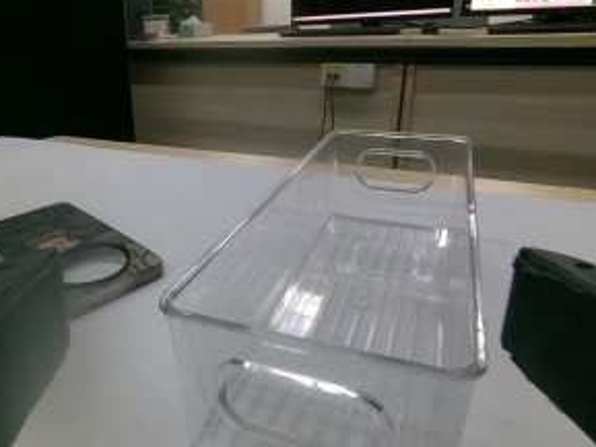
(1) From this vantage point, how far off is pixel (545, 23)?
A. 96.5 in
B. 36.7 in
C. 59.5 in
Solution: C.
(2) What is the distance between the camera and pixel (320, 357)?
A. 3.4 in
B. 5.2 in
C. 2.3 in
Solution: B.
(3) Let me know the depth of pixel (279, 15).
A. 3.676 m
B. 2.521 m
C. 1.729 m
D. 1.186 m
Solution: B.
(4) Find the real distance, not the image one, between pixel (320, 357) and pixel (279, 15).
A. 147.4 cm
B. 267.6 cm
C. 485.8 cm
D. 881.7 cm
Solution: B.
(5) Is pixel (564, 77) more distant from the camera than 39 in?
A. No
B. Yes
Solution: B.
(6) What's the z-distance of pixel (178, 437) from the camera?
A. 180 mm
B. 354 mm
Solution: A.
